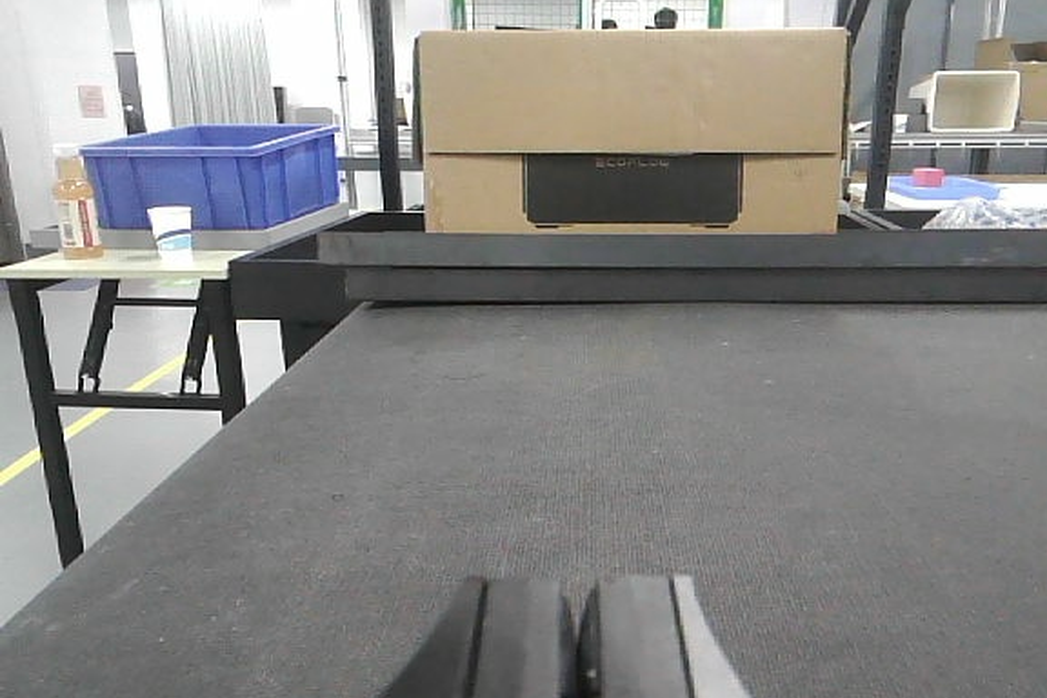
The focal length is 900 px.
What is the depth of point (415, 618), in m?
0.407
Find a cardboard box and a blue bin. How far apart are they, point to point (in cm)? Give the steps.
Cardboard box: at (631, 131), depth ≈ 96.7 cm
Blue bin: at (204, 173), depth ≈ 157.1 cm
Gap in the image plane ≈ 70.1 cm
Depth gap = 157.1 - 96.7 = 60.4 cm
Distance = sqrt(gap in the image plane^2 + depth gap^2) = sqrt(70.1^2 + 60.4^2) = 92.5 cm
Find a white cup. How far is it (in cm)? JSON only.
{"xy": [169, 231], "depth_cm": 151.0}
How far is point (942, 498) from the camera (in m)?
0.508
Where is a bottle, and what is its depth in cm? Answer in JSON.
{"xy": [75, 200], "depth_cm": 152.5}
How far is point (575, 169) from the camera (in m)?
1.002
